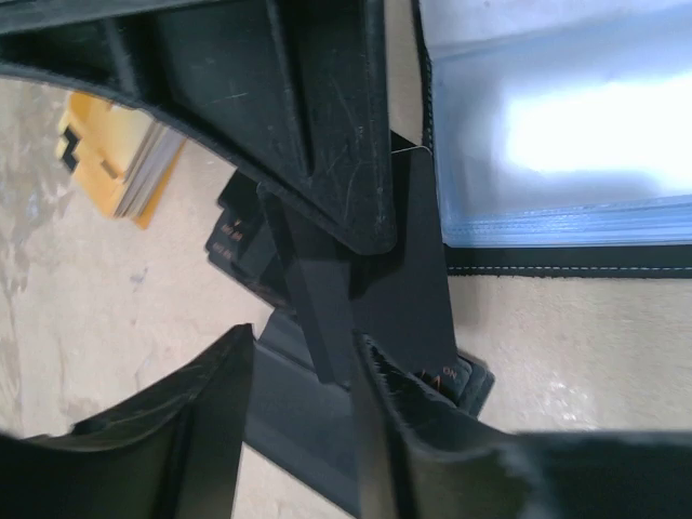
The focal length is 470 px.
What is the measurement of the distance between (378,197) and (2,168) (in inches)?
12.47

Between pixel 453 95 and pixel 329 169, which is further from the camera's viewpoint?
pixel 453 95

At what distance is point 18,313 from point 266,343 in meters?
0.243

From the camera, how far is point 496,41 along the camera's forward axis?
166mm

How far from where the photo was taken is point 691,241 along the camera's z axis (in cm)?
14.9

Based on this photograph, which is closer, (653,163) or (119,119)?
(653,163)

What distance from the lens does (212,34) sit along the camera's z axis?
0.109m

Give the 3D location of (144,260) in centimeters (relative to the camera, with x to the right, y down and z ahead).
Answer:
(-11.9, 0.0, 26.8)

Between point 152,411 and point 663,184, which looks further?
point 663,184

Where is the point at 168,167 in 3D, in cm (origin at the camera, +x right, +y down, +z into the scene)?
(-9.7, -5.0, 24.8)

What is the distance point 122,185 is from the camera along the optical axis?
0.231m

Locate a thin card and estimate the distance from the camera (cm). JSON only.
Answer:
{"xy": [416, 270], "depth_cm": 16.1}

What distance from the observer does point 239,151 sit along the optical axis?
0.126 metres

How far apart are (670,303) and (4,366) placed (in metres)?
0.439

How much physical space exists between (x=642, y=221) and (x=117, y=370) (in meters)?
0.297

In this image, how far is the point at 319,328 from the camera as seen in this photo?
0.586 feet

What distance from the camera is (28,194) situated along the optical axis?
309mm

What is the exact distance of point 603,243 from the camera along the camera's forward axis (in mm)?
161
